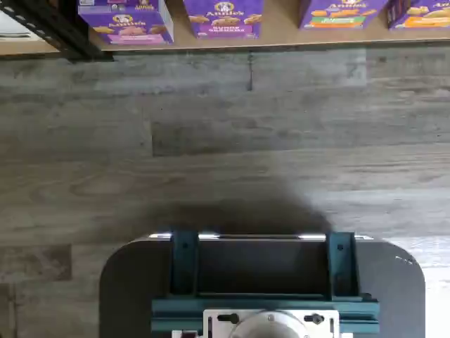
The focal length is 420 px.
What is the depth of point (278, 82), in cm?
98.9
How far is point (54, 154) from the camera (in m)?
1.00
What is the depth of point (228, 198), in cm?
98.8
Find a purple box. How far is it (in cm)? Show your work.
Pixel: (214, 19)
Edges: (190, 19), (261, 19)
Size in pixels = 261 − 190 = 71 px
Real size ≈ 13.6 cm
Distance = focal length × real size / size in pixels = 420 × 13.6 / 71 = 80.5 cm
